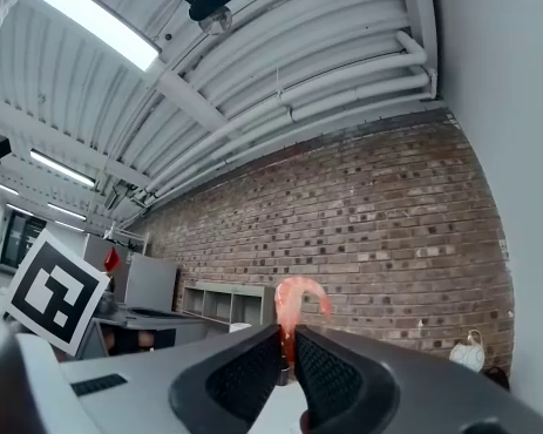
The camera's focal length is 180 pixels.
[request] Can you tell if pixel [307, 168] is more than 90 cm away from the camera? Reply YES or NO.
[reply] YES.
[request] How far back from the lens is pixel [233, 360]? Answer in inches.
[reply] 2.3 in.
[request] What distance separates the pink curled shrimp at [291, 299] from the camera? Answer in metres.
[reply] 0.111 m.
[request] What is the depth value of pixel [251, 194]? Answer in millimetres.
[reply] 1593 mm.
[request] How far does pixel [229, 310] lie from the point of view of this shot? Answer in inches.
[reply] 48.0 in.
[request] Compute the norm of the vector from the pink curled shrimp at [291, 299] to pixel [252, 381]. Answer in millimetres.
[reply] 57 mm.
